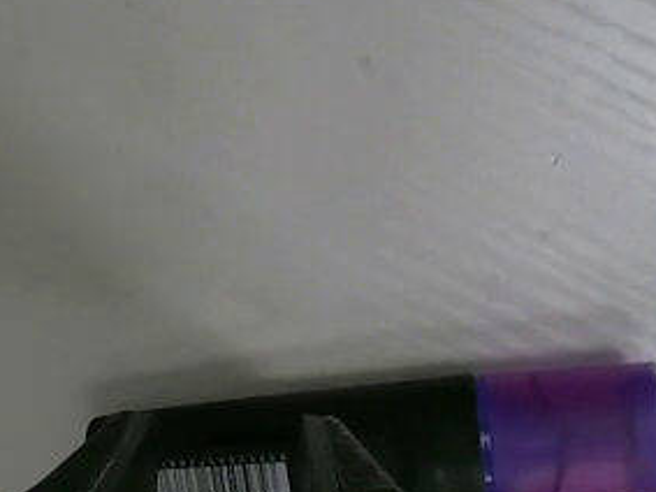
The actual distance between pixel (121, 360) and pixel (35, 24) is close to 6 centimetres.
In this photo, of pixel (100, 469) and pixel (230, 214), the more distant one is pixel (230, 214).
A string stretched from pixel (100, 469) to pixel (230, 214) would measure 7 centimetres.
